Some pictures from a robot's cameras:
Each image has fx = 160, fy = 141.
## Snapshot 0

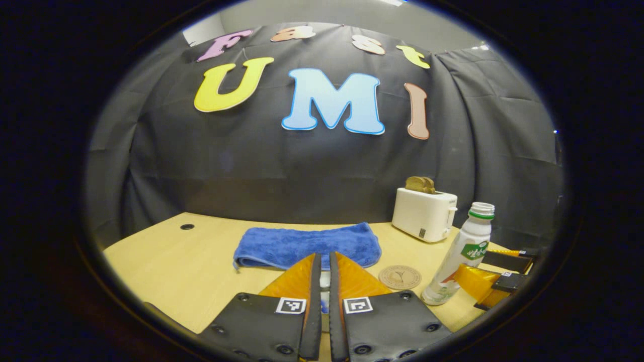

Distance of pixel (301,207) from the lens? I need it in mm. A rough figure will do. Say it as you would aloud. six hundred twenty millimetres
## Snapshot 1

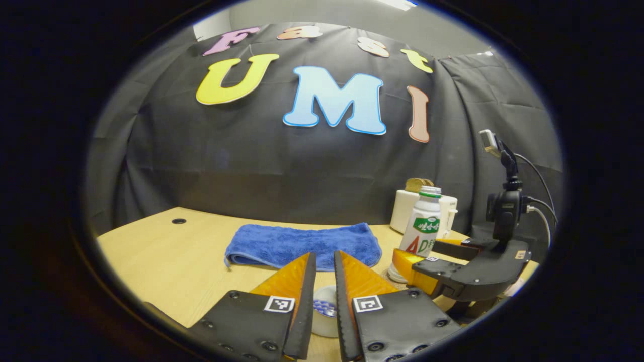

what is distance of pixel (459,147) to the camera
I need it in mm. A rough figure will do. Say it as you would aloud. six hundred thirty millimetres
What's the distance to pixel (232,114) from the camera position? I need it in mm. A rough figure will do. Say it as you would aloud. five hundred six millimetres
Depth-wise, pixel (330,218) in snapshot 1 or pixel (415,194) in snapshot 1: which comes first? pixel (415,194) in snapshot 1
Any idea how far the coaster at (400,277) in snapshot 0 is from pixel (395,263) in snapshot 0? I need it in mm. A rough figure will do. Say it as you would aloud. seventy-seven millimetres
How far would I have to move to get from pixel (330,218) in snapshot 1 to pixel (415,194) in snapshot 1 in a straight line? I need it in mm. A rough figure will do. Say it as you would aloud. three hundred thirty-five millimetres
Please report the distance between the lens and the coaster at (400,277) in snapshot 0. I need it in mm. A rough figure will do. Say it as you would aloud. two hundred sixty-eight millimetres
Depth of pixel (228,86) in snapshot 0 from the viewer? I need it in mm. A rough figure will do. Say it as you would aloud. four hundred seventy-one millimetres
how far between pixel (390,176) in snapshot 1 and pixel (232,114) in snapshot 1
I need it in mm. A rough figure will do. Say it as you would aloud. six hundred ninety-nine millimetres
